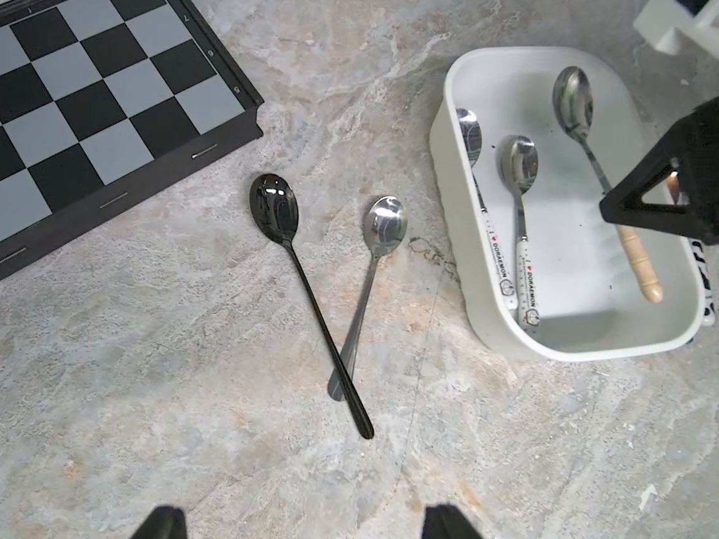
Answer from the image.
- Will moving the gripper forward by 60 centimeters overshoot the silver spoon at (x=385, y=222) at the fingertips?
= yep
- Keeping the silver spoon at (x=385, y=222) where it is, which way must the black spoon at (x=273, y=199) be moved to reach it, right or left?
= right
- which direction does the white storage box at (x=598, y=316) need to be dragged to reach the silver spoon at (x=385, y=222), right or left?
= left
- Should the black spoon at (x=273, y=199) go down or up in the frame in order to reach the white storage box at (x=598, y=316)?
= down
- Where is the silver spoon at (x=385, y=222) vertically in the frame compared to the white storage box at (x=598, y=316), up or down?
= up
